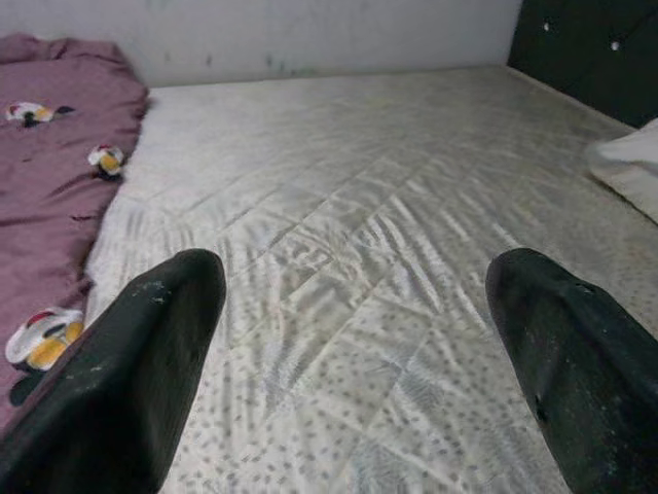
Looking at this photo, what's the depth of the spot at pixel <585, 361>?
66 mm

Between the spot at pixel <565, 360> and the spot at pixel <197, 145>, which is at greater depth?
the spot at pixel <197, 145>

Need to know the nearer one: the spot at pixel <561, 100> or the spot at pixel <588, 355>.
the spot at pixel <588, 355>

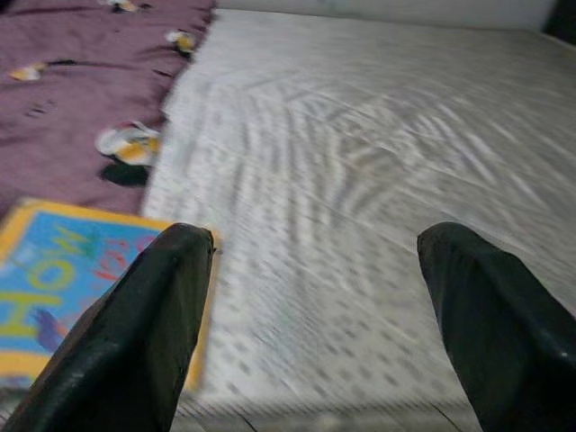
Looking at this photo, what's the depth of the spot at pixel <305, 258>?
365 mm

Between the spot at pixel <135, 229> and the spot at pixel <81, 121>, which is at greater depth?
the spot at pixel <81, 121>

Need to know the nearer one: the spot at pixel <259, 166> or the spot at pixel <327, 61>.
the spot at pixel <259, 166>

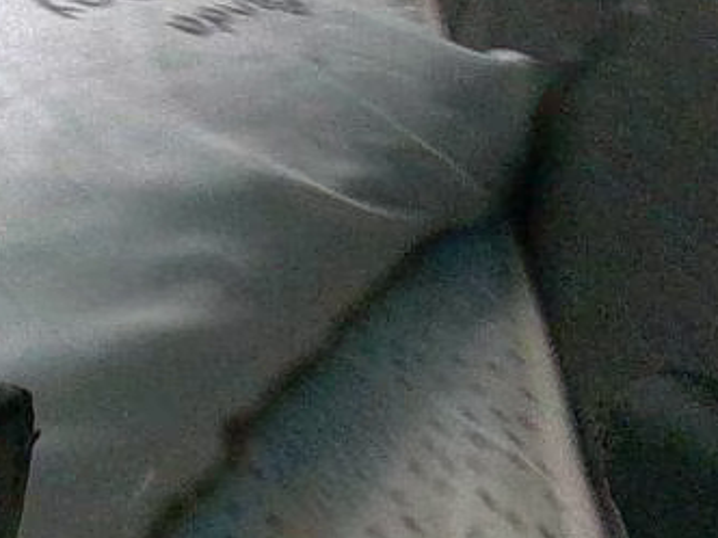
Looking at this photo, what's the depth of the spot at pixel <321, 415>?
404 mm

Between the spot at pixel <390, 377> and the spot at pixel <78, 61>, which is at greater depth?
the spot at pixel <390, 377>

Need to know the nearer one: the spot at pixel <602, 290> or the spot at pixel <440, 44>.
the spot at pixel <602, 290>

